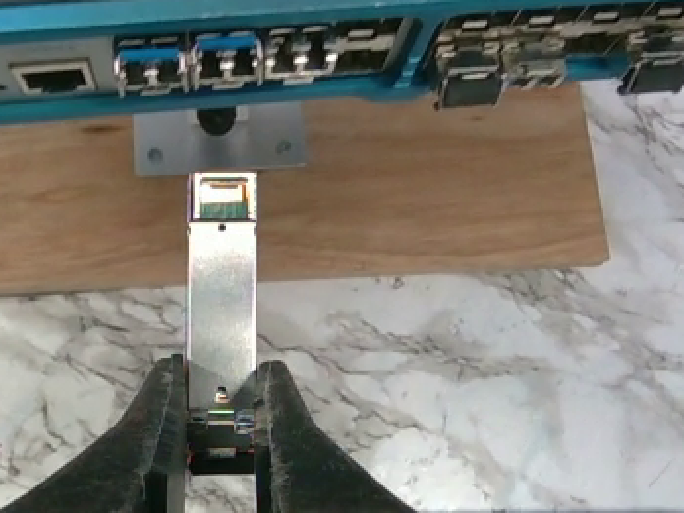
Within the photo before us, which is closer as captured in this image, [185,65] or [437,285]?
[185,65]

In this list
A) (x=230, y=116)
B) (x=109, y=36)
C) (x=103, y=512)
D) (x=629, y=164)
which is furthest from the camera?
(x=629, y=164)

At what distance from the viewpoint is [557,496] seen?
0.429 m

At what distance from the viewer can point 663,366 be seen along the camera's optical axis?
0.455 meters

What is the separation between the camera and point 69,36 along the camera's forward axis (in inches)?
5.31

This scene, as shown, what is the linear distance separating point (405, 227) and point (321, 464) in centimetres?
36.1

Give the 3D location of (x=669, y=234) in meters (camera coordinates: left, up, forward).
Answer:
(-0.193, 0.012, 0.478)

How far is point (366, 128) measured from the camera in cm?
46.3

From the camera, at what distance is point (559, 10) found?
0.542 feet

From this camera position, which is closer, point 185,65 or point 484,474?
point 185,65

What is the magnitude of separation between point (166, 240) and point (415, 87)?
28.1 cm

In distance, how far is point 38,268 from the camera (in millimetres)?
420

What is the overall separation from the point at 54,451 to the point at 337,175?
22.3 cm

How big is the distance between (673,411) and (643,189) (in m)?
0.133

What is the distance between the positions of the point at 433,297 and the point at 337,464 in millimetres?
364

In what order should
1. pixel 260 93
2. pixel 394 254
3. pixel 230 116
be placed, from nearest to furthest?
pixel 260 93 < pixel 230 116 < pixel 394 254

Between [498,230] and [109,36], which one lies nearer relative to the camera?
[109,36]

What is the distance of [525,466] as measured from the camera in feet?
1.415

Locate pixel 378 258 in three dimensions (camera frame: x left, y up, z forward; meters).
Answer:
(-0.020, -0.001, 0.442)

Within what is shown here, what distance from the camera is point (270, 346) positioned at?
17.11 inches

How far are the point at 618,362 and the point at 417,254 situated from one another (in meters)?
0.130

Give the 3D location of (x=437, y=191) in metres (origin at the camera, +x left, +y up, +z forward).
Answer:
(-0.054, 0.037, 0.457)

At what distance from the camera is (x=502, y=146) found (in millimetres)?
468
